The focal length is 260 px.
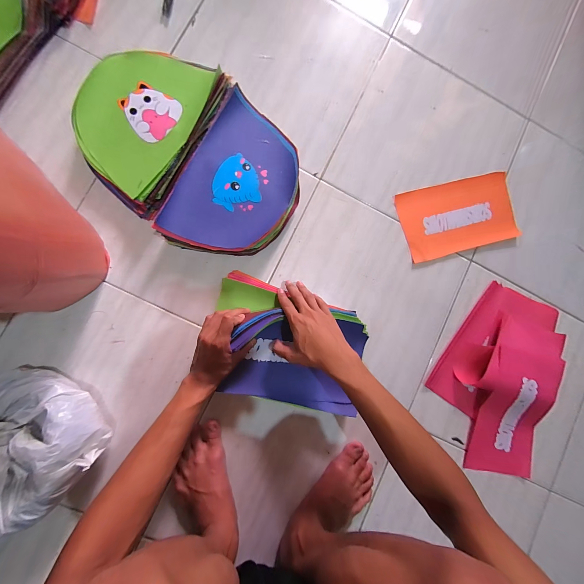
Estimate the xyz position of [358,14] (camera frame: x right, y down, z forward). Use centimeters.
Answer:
(15.7, -65.5, 60.9)

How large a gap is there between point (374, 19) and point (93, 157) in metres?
0.710

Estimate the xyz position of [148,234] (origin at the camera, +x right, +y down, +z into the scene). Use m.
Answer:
(-0.291, -0.117, 0.523)

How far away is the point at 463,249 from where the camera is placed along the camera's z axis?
595mm

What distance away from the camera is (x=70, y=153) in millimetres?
517

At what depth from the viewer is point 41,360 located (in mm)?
497

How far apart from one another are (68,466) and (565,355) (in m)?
1.012

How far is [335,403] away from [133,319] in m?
0.431

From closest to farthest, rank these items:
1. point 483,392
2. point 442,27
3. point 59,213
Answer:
point 59,213 → point 483,392 → point 442,27

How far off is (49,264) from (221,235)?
25.3cm

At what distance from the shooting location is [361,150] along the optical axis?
0.584 m

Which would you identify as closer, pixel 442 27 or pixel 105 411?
pixel 105 411

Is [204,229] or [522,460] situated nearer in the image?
[204,229]

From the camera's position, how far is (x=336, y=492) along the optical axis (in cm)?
49.4

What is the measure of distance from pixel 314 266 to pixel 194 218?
25.8 cm

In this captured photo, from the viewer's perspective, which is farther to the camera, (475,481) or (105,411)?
(475,481)

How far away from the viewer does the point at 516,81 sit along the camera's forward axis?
2.153 feet

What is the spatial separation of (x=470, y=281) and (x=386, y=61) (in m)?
0.558

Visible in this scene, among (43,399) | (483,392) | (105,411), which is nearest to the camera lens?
(43,399)

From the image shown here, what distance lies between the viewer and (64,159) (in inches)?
20.16

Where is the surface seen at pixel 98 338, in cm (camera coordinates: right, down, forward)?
(-37.8, 9.1, 50.2)

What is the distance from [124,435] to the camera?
1.642ft

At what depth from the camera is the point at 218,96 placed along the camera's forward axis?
0.493m
